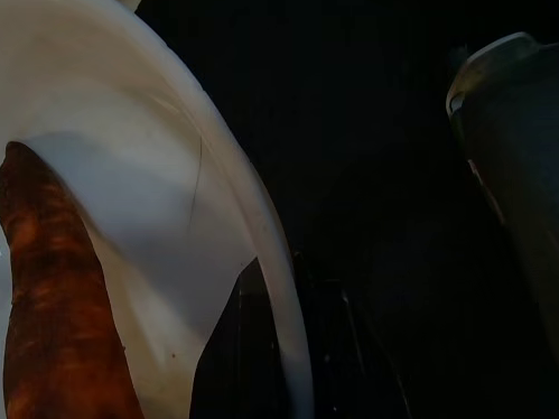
measured depth of the spot at (17, 390) - 4.2 inches
range delta the brown-orange root vegetable located at (59, 351) minus the spot at (186, 92) - 1.7 inches
foreground pick, the spot at (157, 40) vs the spot at (177, 240) - The spot at (157, 40)
the brown-orange root vegetable located at (59, 351) to the spot at (186, 92) straight line - 3.1 inches
